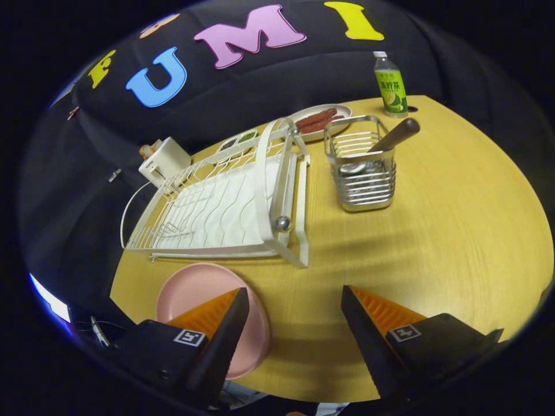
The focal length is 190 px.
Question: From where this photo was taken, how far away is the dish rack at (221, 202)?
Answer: Estimated at 39.3 cm.

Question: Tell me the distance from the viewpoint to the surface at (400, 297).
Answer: Approximately 13.3 cm.

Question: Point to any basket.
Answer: (363, 179)

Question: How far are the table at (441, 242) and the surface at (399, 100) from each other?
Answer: I get 36.9 cm.

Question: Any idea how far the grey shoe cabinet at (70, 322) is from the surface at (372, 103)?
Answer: I don't see a grey shoe cabinet.

